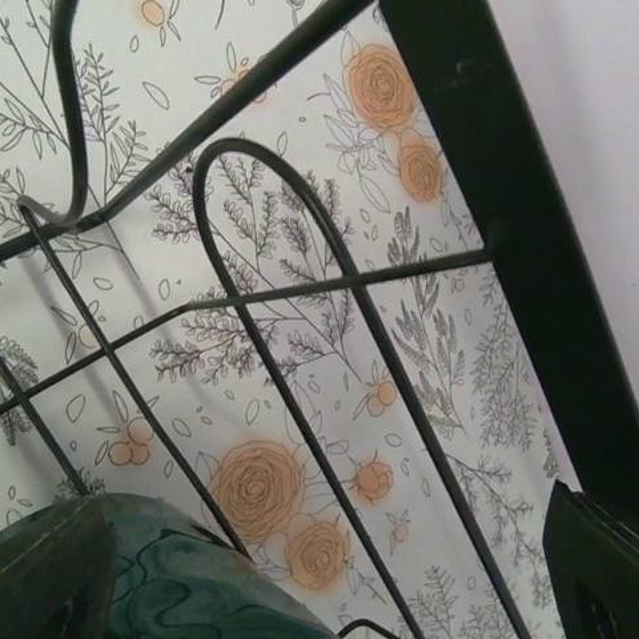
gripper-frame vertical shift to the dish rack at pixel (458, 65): 70 millimetres up.
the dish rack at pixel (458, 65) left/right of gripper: Right.
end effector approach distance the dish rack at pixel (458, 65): 7 millimetres.
